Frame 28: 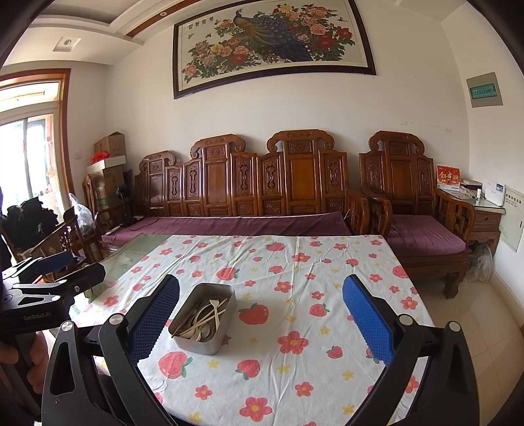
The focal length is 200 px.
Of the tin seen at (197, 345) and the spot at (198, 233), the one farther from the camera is the spot at (198, 233).
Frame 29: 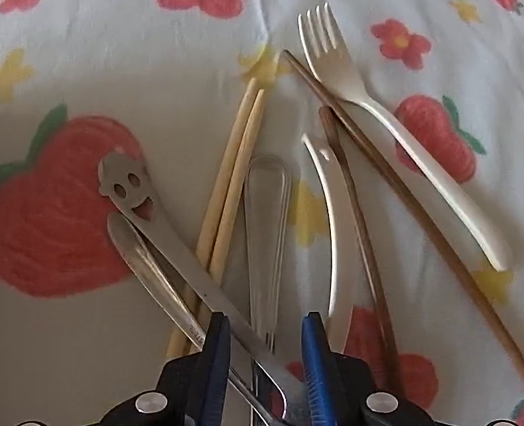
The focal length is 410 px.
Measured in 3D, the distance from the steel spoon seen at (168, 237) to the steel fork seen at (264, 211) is 3.8 centimeters.
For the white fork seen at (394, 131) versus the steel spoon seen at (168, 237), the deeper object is the white fork.
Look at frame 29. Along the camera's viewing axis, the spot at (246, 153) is 16.5 centimeters out.
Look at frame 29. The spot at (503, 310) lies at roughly 15.9 centimeters from the camera.
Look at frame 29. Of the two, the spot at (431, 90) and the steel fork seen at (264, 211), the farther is the spot at (431, 90).
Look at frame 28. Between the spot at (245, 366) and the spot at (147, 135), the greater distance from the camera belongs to the spot at (147, 135).
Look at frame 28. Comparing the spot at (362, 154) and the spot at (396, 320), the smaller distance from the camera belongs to the spot at (396, 320).
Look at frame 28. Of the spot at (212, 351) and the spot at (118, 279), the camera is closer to the spot at (212, 351).
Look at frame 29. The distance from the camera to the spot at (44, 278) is 13.7 centimeters.
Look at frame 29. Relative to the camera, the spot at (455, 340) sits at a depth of 15.2 centimeters.
